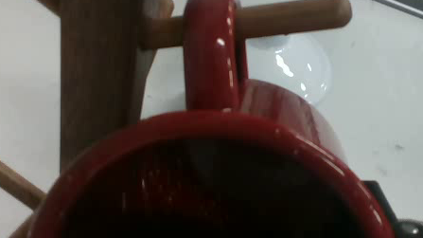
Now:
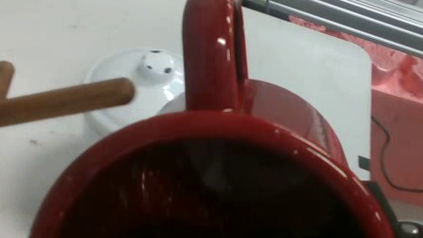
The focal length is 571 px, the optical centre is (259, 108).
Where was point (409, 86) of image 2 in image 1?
out of view
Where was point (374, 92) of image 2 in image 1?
out of view
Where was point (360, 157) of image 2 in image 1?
out of view
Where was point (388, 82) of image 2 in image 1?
out of view
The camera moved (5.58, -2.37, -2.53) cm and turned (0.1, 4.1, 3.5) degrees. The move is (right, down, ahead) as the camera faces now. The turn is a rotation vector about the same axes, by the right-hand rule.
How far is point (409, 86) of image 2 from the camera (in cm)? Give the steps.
Match in image 1: out of view, so can't triangulate
Estimated depth: about 116.8 cm
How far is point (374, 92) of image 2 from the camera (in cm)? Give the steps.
Match in image 1: out of view, so can't triangulate
Estimated depth: about 115.8 cm
